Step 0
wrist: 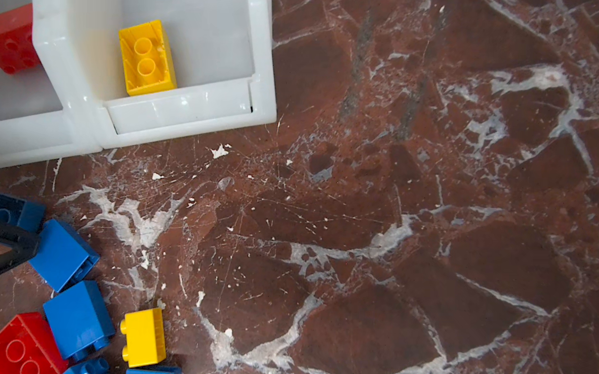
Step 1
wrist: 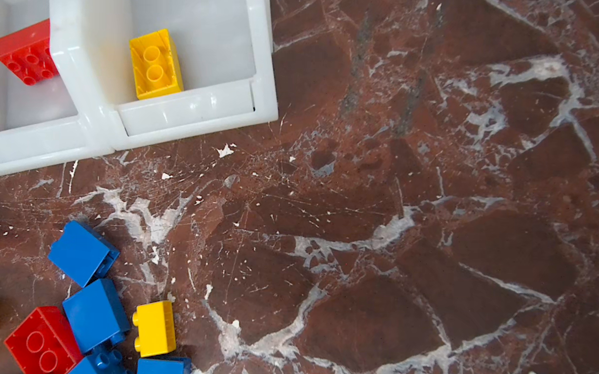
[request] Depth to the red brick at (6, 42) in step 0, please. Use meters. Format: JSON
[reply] {"estimate_m": 0.224}
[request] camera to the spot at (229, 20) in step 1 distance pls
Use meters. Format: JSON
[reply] {"estimate_m": 0.285}
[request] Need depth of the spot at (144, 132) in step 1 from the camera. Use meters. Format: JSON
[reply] {"estimate_m": 0.223}
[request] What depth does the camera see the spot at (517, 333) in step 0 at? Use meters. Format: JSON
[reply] {"estimate_m": 0.225}
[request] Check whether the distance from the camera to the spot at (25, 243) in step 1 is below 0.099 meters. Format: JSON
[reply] {"estimate": false}
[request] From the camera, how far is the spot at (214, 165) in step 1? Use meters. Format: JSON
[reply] {"estimate_m": 0.254}
